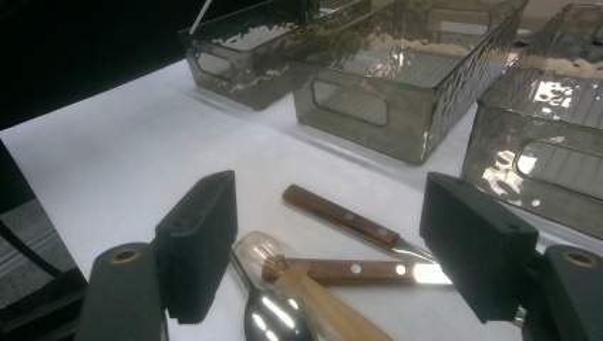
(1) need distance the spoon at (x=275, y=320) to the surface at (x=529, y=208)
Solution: ~193 millimeters
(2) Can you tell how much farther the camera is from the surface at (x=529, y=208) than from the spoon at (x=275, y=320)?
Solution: ~43 millimeters
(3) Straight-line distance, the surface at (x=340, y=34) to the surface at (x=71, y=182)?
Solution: ~336 millimeters
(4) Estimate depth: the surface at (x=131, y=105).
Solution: ~442 millimeters
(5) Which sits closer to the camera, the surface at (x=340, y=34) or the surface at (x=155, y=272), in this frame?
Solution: The surface at (x=155, y=272)
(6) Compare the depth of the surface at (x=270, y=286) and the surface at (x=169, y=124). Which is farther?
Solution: The surface at (x=169, y=124)
